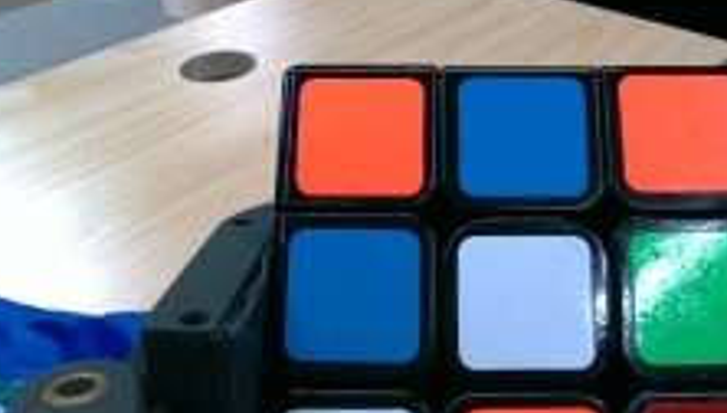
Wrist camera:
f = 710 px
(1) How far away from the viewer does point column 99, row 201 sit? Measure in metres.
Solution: Approximately 0.356 m
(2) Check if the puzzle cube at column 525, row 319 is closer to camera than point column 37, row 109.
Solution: Yes
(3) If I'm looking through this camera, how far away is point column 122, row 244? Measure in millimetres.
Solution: Approximately 327 mm
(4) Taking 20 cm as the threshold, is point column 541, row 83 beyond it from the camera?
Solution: No
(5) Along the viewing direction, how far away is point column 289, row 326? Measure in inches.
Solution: Approximately 3.5 in
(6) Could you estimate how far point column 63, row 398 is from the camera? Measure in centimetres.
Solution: Approximately 7.2 cm
